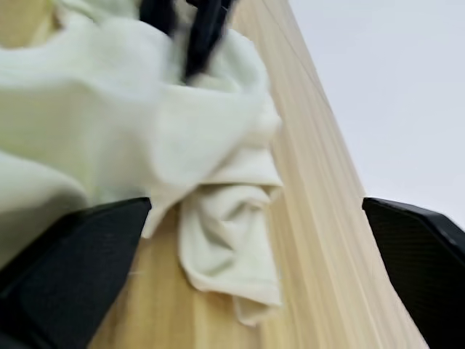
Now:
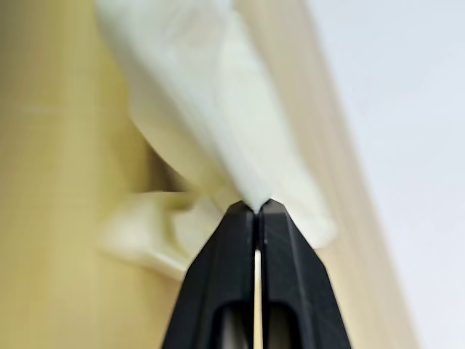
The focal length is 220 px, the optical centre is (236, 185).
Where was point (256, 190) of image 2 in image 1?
moved
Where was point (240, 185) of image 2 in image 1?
moved
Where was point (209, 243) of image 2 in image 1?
on the gripper
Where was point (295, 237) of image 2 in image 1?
on the gripper
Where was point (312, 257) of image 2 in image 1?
on the gripper
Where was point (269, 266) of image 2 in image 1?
on the gripper
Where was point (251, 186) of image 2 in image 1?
moved
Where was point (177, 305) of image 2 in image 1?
on the gripper
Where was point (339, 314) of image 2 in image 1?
on the gripper
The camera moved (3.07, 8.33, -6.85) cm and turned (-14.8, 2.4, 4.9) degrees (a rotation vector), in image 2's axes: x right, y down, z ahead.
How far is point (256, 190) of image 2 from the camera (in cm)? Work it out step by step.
In image 1: it moved, so can't triangulate
Depth ≈ 8.2 cm
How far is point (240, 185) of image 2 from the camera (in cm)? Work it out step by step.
In image 1: it moved, so can't triangulate
Depth ≈ 8.4 cm
